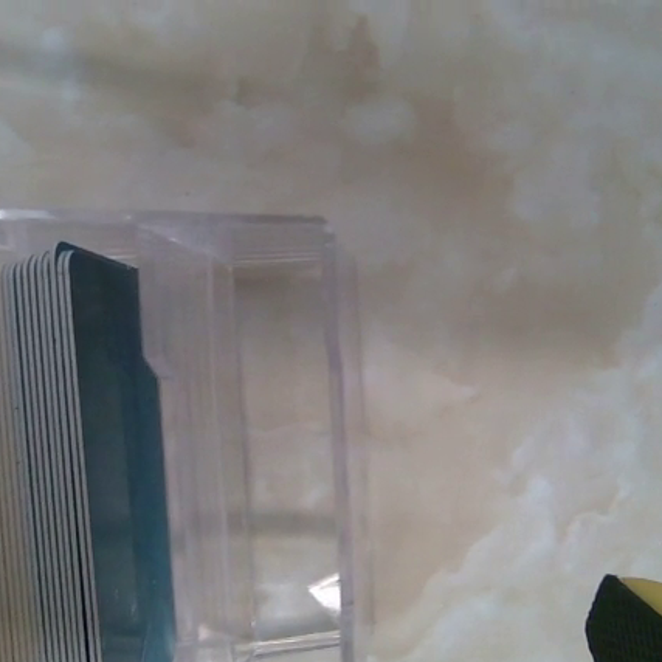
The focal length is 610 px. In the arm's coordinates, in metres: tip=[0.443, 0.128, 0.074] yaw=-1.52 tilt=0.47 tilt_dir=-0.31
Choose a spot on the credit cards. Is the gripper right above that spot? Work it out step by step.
Credit cards: at (31, 496)
Spot straight below the gripper: (250, 513)
Gap right in the image ≈ -0.035 m
Gap up in the image ≈ 0.022 m
Image right, in the arm's axes = (cos(yaw), sin(yaw)) = (cos(-1.52), sin(-1.52)) = (0.051, -0.999)
Image up, in the arm's axes = (-sin(yaw), cos(yaw)) = (0.999, 0.051)
Move = gap right * image right + gap up * image up = -0.035 * (0.051, -0.999) + 0.022 * (0.999, 0.051) = (0.020, 0.036) m
New position = tip + move = (0.443, 0.128) + (0.020, 0.036) = (0.463, 0.164) m
Distance to move = sqrt(0.020^2 + 0.036^2) = 0.041 m
Lined up (within 0.02 m)? 0.041 >= 0.02, so no
